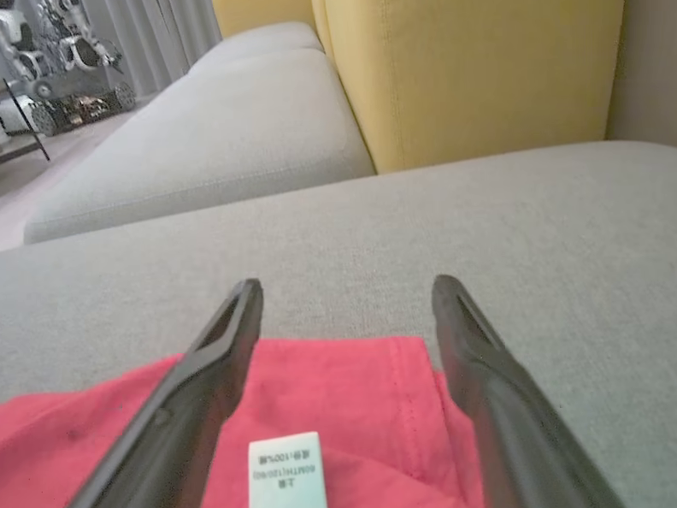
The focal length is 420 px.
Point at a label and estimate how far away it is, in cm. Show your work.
Location: (287, 481)
Edges: (249, 481), (324, 481)
Span in the image = 324 − 249 = 75 px
True span ≈ 2.6 cm
Depth = focal length × true span / span in the image = 420 × 2.6 / 75 = 14.6 cm
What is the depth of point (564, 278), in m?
0.250
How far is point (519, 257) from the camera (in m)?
0.271
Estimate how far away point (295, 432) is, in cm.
17.4
